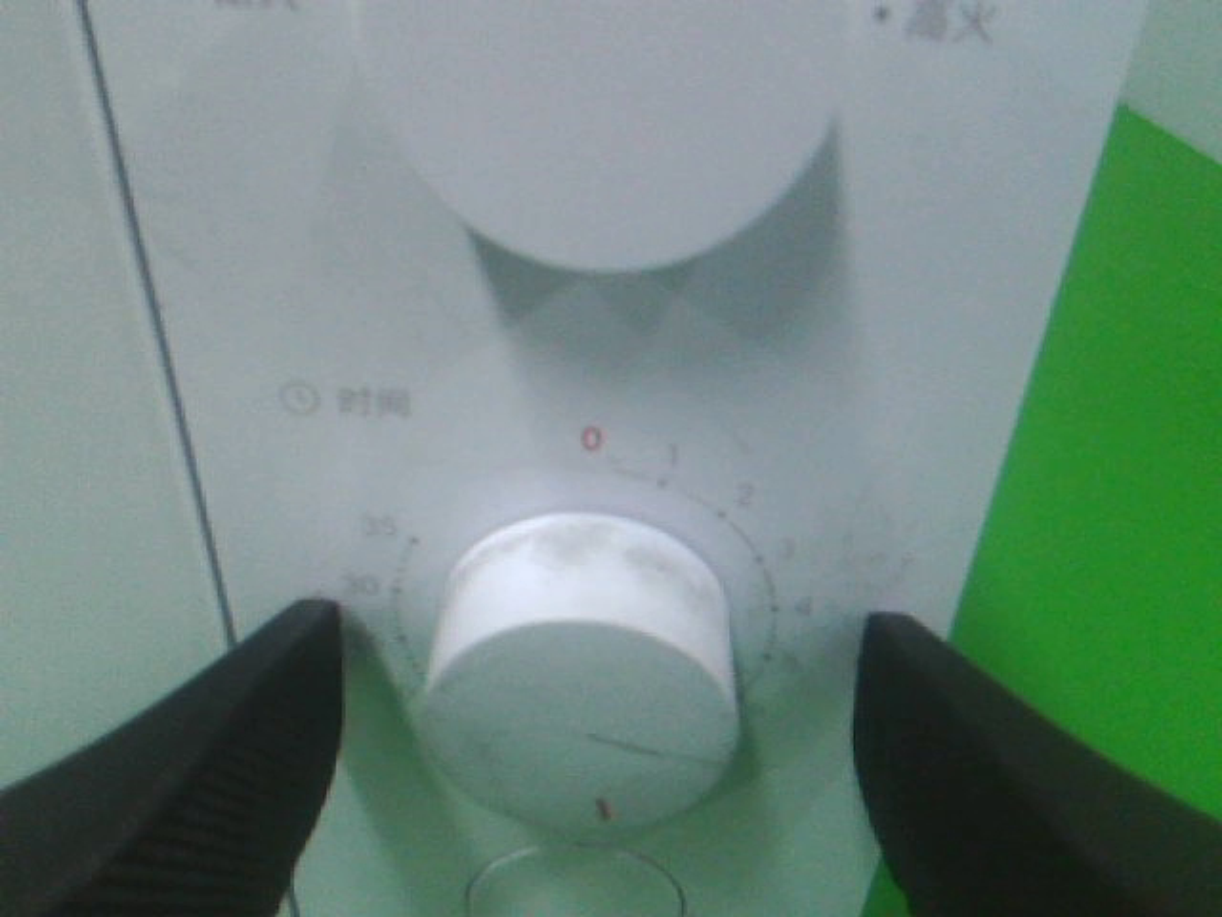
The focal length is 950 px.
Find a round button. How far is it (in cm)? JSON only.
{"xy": [575, 889], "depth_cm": 15.1}
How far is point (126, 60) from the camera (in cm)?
8.8
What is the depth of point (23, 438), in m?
0.111
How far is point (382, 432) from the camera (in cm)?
10.8
